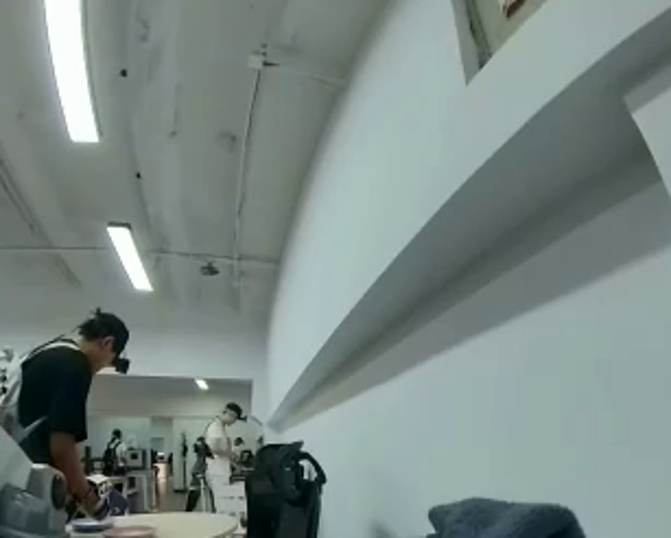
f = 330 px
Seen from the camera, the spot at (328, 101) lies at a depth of 7 feet.
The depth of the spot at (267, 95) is 7 feet.
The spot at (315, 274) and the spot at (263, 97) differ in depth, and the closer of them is the spot at (315, 274).
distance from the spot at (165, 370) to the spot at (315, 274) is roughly 14 feet
